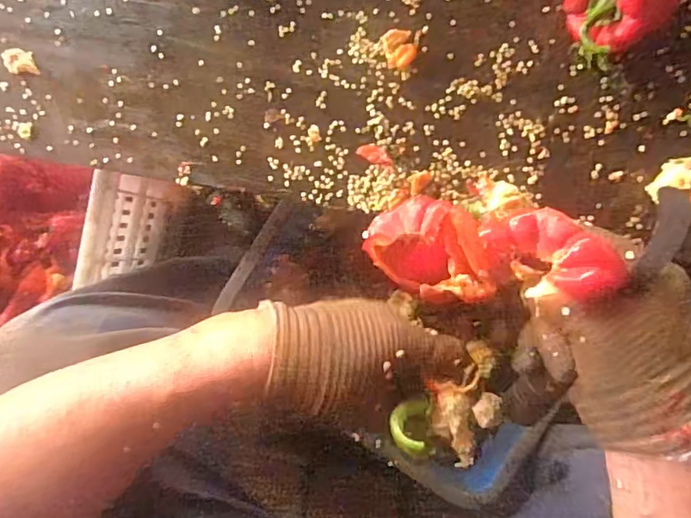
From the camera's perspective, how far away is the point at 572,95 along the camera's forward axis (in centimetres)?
46.0

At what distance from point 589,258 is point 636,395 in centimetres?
7.4

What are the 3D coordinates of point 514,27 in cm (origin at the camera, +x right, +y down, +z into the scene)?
(14.3, -19.7, 45.9)

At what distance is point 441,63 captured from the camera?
46.2cm

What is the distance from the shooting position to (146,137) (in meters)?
0.469

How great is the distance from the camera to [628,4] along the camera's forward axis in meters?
0.401

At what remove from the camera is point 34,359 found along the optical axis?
0.366m

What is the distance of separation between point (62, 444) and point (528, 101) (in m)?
0.431

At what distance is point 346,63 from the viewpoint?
46.3 centimetres

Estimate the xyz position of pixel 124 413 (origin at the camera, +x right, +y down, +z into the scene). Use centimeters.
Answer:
(-12.6, 8.8, 29.5)

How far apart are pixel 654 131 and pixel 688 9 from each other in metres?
0.102

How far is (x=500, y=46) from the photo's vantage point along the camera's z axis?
461 millimetres

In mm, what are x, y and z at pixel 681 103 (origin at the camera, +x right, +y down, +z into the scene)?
(278, -129, 456)

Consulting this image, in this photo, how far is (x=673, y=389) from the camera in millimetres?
273

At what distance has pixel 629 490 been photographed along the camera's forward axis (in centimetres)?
31.0

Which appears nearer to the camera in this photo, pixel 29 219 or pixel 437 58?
pixel 437 58

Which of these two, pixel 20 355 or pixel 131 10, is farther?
pixel 131 10

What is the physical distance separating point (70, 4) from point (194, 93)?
0.140m

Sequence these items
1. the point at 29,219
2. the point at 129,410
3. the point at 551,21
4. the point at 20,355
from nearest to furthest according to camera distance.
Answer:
the point at 129,410, the point at 20,355, the point at 551,21, the point at 29,219

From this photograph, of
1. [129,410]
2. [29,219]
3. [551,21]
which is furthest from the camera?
[29,219]

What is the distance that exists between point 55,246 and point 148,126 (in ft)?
1.081

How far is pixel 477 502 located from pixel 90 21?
0.587 m
